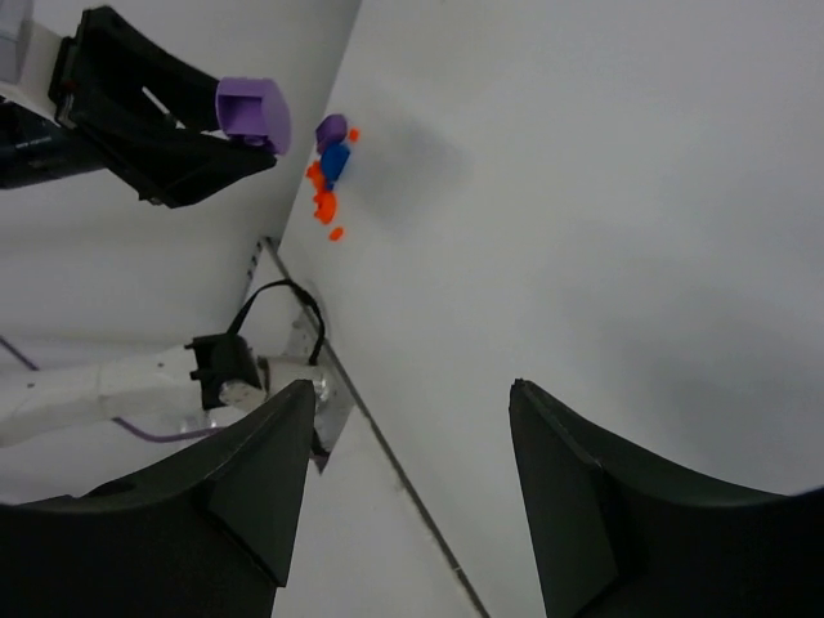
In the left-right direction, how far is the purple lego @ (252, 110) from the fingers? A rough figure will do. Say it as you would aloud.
left by ten centimetres
